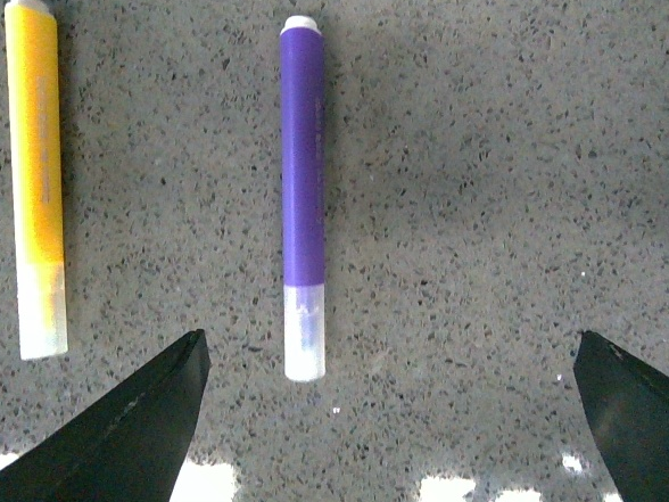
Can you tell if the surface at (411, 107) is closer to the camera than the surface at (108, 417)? no
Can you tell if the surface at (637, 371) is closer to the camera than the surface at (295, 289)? yes
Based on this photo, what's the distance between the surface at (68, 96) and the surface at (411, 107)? 13.2cm
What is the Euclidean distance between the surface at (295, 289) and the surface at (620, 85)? 14.4cm
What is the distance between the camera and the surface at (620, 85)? 16.8cm
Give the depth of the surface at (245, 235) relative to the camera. 17.4cm
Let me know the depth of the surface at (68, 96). 17.6cm
